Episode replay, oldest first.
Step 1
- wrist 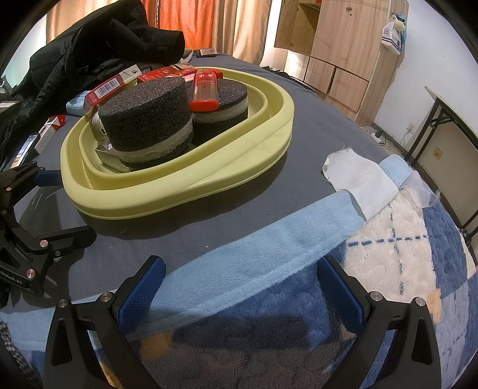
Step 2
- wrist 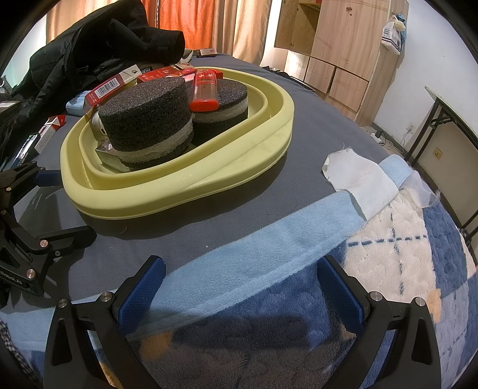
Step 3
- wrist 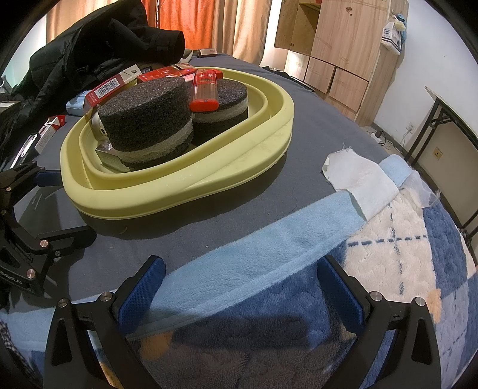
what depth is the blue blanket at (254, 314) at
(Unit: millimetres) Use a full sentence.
Relative to the camera, the blue blanket at (254, 314) sits at a depth of 110mm.
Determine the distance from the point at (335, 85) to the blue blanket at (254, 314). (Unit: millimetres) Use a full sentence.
The Euclidean distance from the point at (335, 85) to the blue blanket at (254, 314) measures 1871mm.
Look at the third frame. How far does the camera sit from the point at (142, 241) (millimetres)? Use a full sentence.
The scene depth at the point at (142, 241) is 138mm.
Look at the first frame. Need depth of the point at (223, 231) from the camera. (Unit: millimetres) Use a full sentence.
The point at (223, 231) lies at roughly 148mm from the camera.
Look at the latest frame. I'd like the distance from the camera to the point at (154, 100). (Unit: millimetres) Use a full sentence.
The point at (154, 100) has a depth from the camera of 109mm.
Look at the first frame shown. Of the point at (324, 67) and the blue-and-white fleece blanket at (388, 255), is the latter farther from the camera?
No.
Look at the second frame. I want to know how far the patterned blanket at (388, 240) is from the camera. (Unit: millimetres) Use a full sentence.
Seen from the camera, the patterned blanket at (388, 240) lies at a depth of 135mm.
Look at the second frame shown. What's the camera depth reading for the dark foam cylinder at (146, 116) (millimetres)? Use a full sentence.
The camera is separated from the dark foam cylinder at (146, 116) by 114mm.
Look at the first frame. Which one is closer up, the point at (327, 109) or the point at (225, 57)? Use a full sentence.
Depth-wise, of the point at (327, 109) and the point at (225, 57), the nearer is the point at (327, 109).
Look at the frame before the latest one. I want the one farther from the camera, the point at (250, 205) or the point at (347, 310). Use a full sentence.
Of the two, the point at (250, 205) and the point at (347, 310), the farther is the point at (250, 205).
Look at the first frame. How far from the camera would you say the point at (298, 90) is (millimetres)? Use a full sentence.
Along the camera's viewing axis, the point at (298, 90) is 318mm out.
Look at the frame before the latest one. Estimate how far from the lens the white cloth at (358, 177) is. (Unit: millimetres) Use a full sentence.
Looking through the camera, the white cloth at (358, 177) is about 175mm away.
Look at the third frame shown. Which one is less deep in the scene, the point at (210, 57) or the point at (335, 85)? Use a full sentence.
In the comparison between the point at (210, 57) and the point at (335, 85), the closer to the camera is the point at (210, 57).
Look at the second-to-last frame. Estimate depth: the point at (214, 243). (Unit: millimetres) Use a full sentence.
The point at (214, 243) lies at roughly 142mm from the camera.
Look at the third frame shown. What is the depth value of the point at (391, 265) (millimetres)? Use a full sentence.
The point at (391, 265) lies at roughly 118mm from the camera.
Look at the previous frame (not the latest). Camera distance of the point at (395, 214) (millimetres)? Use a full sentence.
Along the camera's viewing axis, the point at (395, 214) is 151mm out.
